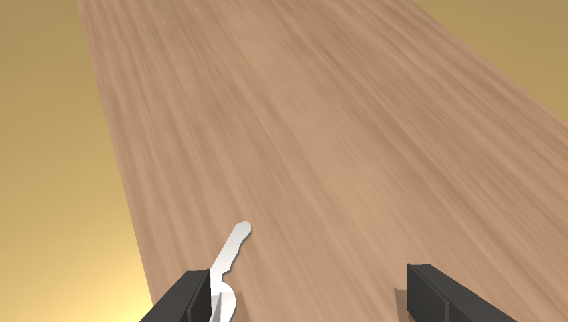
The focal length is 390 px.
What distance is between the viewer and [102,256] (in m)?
0.17

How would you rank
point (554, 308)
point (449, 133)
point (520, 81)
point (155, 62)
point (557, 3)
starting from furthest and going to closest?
point (557, 3), point (155, 62), point (520, 81), point (449, 133), point (554, 308)

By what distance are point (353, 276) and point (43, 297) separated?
128mm

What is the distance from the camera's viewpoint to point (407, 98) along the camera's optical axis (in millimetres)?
222

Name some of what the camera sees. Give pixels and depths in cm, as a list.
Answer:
- key [223,267]: 16.2 cm

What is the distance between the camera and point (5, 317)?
0.16m

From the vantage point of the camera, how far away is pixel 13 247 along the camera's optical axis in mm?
175

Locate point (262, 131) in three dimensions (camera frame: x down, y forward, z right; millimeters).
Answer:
(-16, 211, -12)

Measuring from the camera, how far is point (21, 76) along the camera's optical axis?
248 mm

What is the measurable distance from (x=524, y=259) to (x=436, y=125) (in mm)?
79

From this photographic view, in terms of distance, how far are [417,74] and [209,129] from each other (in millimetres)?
128

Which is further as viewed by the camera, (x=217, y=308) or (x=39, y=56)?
(x=39, y=56)

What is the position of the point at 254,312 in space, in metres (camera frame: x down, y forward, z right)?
(0.059, 0.153, -0.012)

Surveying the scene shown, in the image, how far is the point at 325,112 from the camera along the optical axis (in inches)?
8.58

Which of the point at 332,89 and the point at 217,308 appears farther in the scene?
the point at 332,89

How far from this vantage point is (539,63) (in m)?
0.24

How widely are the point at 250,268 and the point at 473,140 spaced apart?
0.13m

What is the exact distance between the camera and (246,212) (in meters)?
0.18
